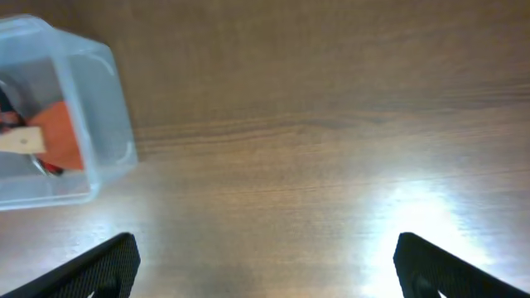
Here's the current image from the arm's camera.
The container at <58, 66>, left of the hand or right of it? left
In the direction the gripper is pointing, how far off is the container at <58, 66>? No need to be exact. 19 centimetres from the fingertips.
